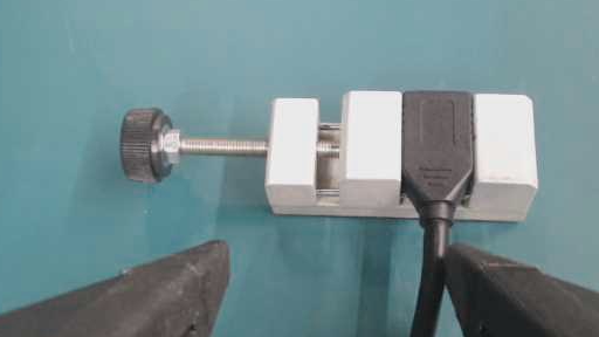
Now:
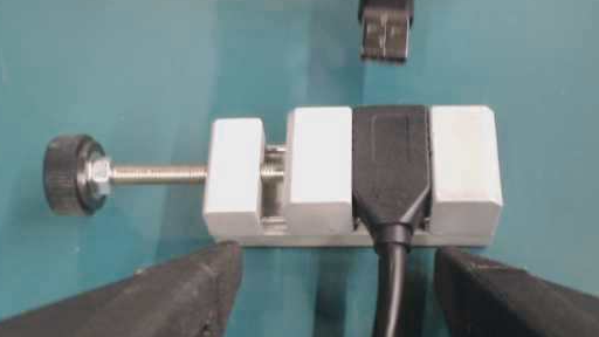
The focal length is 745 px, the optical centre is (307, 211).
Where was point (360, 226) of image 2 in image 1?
[406, 200]
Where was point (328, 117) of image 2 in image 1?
[380, 100]
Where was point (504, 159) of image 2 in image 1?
[540, 142]
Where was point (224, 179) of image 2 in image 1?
[283, 154]
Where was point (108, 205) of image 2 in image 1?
[174, 172]
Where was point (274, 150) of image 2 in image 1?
[327, 127]
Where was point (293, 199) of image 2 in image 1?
[347, 175]
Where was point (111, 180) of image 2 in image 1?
[180, 151]
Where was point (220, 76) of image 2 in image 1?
[277, 54]
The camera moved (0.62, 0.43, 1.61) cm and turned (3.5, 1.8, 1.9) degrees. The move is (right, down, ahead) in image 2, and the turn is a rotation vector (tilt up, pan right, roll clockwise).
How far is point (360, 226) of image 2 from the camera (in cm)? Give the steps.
In image 1: (406, 200)
Lens distortion: small
With the camera's turn undone = (406, 200) rotated by (-3.5, -1.8, -1.9) degrees = (383, 243)
Disparity in x = 383 - 360 = 23 px
Pixels from centre = 383 - 307 = 76 px
Depth = (focal length * move right - pixels from centre * move ahead) / disparity = (745 * 0.62 - 76 * 1.61) / 23 = (461.9 - 122.36) / 23 = 339.54 / 23 = 14.8 cm
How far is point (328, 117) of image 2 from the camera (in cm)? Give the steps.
In image 1: (380, 100)
Lens distortion: small
With the camera's turn undone = (380, 100) rotated by (-3.5, -1.8, -1.9) degrees = (353, 144)
Disparity in y = 144 - 117 = 27 px
Pixels from centre = 144 - 211 = -67 px
Depth = (focal length * move down - pixels from centre * move ahead) / disparity = (745 * 0.43 - (-67) * 1.61) / 27 = (320.35 - (-107.87)) / 27 = 428.22 / 27 = 15.9 cm
